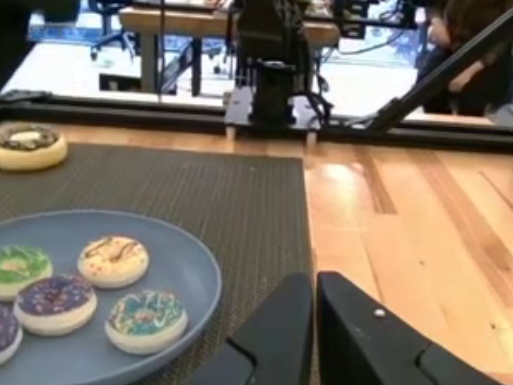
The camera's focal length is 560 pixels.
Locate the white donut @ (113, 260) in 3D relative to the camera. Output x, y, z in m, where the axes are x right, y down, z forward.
-0.111, 0.040, 0.400
